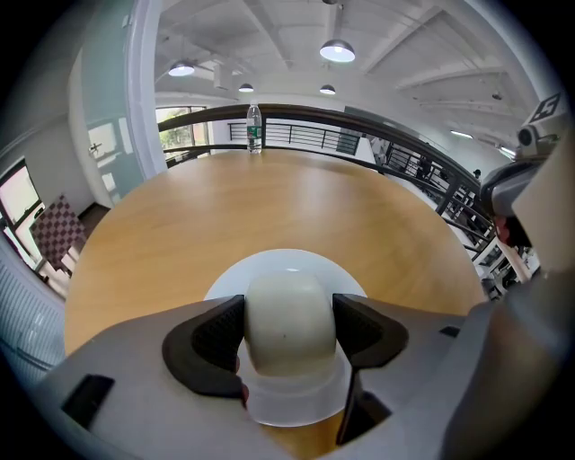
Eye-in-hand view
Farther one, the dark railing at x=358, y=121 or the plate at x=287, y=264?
the dark railing
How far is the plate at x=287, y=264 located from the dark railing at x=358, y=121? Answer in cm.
76.2 cm
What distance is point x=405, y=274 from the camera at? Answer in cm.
14.6 cm
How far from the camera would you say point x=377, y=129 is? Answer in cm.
51.3 cm
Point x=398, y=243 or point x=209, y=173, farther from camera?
point x=209, y=173
